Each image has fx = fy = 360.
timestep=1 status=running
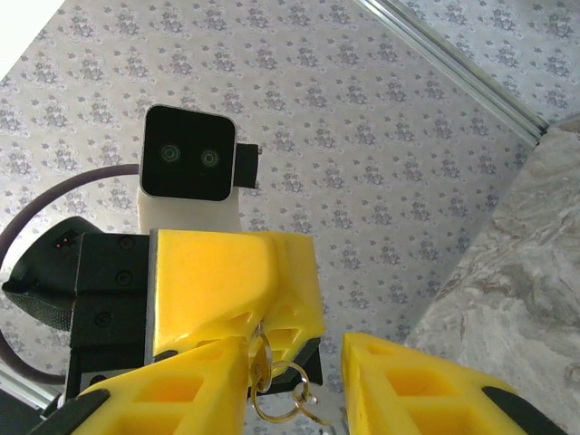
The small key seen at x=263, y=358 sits 10.6 cm from the camera.
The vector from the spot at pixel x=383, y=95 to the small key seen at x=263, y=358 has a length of 74.6 cm.
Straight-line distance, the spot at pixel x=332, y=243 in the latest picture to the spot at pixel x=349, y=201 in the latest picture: 9.5 cm.
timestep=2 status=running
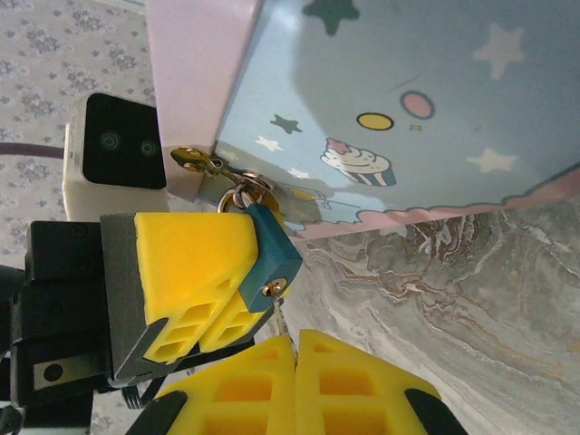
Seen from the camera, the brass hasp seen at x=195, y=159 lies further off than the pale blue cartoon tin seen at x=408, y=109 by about 5.6 cm.
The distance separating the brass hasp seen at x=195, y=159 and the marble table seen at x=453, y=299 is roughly 12.3 cm.
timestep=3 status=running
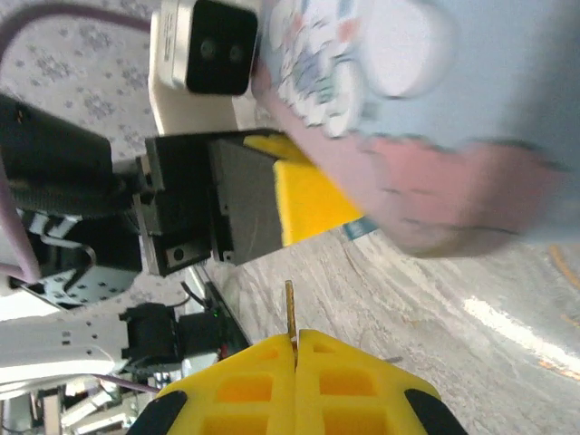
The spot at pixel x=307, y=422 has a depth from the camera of 5.5 cm.
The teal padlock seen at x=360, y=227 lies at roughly 15.1 cm from the camera.
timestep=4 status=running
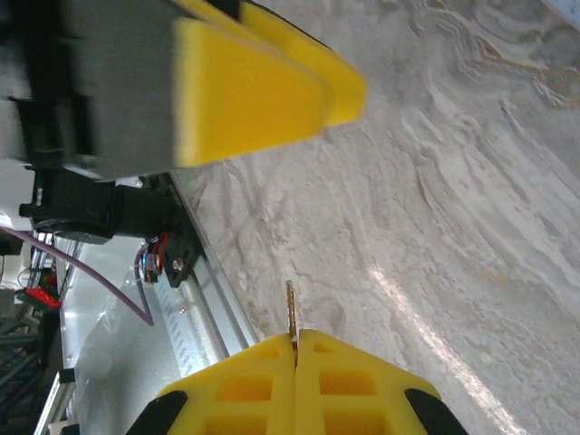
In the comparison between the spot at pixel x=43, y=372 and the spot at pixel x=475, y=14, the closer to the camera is the spot at pixel x=475, y=14.
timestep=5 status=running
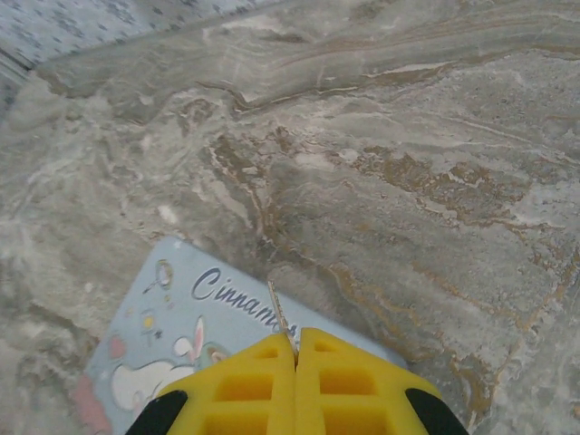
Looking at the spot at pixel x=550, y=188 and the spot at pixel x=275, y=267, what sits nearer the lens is the spot at pixel x=550, y=188.
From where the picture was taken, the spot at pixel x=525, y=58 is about 26.2 cm away.
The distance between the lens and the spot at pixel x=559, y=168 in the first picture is 60.8 cm.
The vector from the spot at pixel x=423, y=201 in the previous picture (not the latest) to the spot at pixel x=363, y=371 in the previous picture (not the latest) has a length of 15.3 cm.
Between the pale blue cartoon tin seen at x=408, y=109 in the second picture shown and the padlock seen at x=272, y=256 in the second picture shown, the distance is 6.0 cm.
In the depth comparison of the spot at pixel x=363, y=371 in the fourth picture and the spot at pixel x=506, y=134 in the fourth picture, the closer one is the spot at pixel x=363, y=371 in the fourth picture.
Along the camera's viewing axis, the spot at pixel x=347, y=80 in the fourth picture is 12.9 cm out.
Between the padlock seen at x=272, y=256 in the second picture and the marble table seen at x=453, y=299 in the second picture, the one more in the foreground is the padlock.
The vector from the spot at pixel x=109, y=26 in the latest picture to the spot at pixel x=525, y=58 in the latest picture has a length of 55.0 cm.
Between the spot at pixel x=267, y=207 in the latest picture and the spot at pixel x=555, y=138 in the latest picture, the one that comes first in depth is the spot at pixel x=555, y=138 in the latest picture.
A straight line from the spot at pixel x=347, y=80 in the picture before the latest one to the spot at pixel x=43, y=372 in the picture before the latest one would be 378.3 cm long.
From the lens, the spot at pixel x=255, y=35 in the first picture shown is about 72.6 cm away.
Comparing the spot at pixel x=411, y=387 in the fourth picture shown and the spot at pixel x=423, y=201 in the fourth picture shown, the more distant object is the spot at pixel x=423, y=201 in the fourth picture shown.
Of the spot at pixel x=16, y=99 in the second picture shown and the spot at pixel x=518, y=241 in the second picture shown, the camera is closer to the spot at pixel x=518, y=241 in the second picture shown.
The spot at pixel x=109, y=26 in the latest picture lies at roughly 52.8 cm from the camera.
